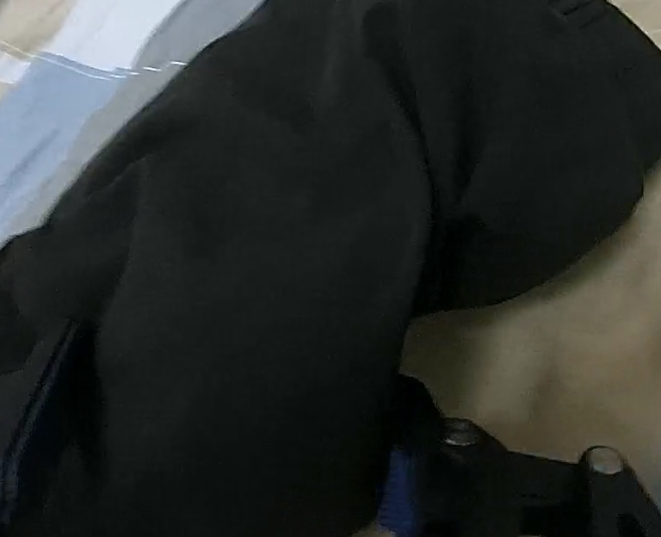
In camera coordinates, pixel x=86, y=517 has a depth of 85 mm.
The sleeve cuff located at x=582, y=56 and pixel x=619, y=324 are 60 mm apart.
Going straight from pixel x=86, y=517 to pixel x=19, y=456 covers 24 mm.
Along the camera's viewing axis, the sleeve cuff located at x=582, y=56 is 107 mm out.
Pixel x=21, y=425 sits 73 mm from the camera.
